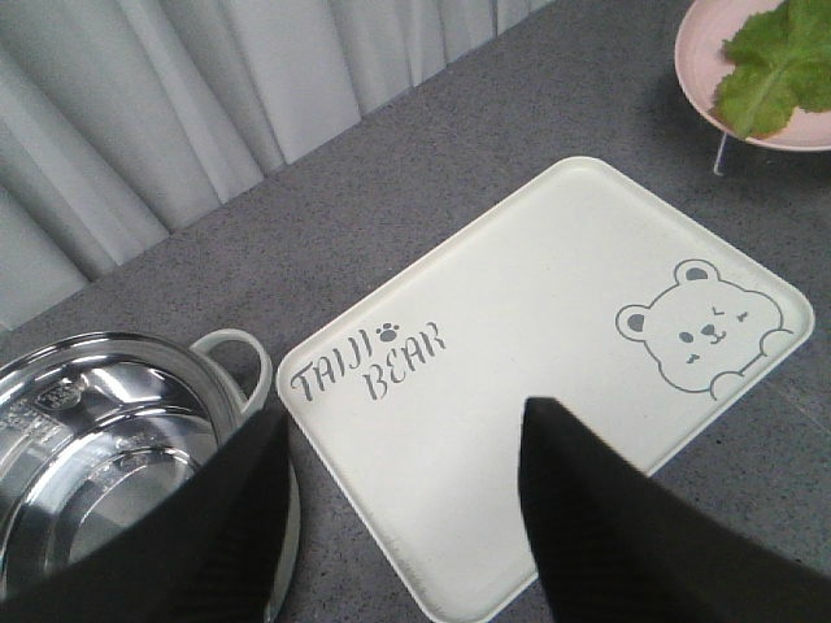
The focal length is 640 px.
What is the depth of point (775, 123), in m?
0.519
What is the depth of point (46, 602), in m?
0.061
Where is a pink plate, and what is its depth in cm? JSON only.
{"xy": [710, 22], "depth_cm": 57.5}
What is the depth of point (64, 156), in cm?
57.6
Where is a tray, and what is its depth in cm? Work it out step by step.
Pixel: (581, 292)
Edge pixels: (359, 513), (690, 219)
Span in pixels = √((690 - 359)² + (513 - 219)²) = 443 px
Real span ≈ 37.7 cm
Depth = focal length · real span / span in pixels = 640 · 37.7 / 443 = 54.5 cm
